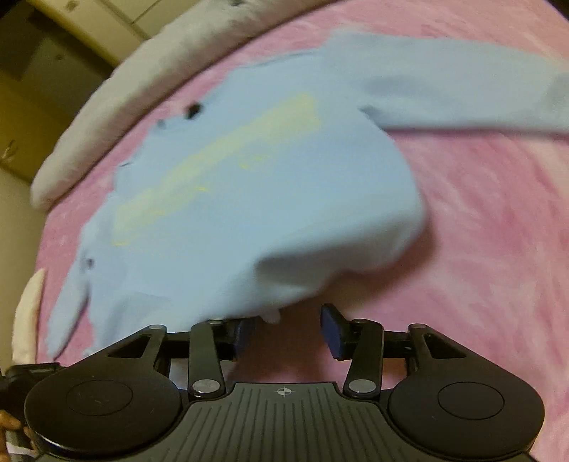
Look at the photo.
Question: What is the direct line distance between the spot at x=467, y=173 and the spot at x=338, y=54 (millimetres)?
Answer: Somewhere around 218 mm.

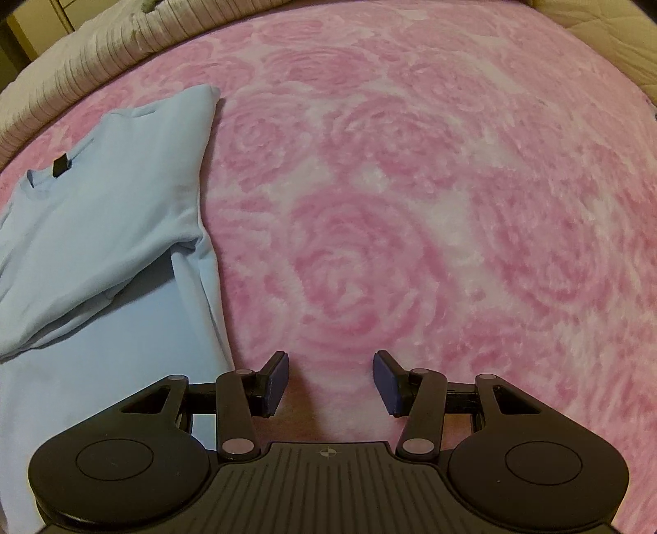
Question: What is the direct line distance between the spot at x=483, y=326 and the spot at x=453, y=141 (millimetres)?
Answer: Somewhere around 156 mm.

